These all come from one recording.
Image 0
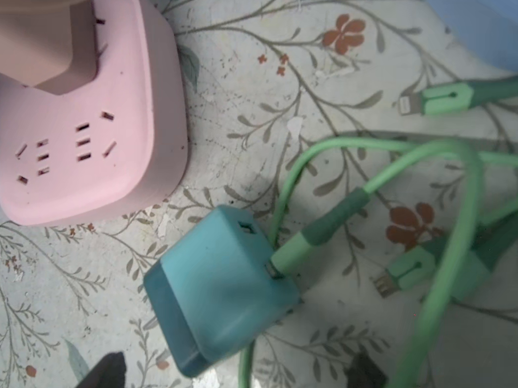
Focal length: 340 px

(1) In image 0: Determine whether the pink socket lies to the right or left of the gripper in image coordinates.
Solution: Left
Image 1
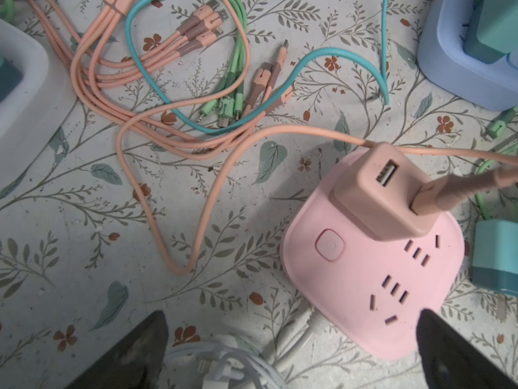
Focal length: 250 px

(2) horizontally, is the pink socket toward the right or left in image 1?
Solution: Right
